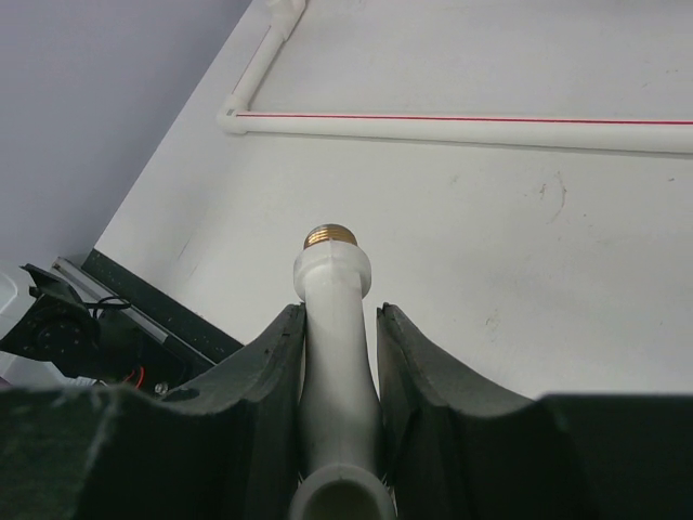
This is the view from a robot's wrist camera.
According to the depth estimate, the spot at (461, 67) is 437 mm from the camera.
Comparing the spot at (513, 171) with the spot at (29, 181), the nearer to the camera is the spot at (513, 171).
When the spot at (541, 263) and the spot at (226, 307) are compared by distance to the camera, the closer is the spot at (541, 263).
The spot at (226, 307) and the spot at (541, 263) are 317 mm apart.
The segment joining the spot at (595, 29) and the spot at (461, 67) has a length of 121 mm.
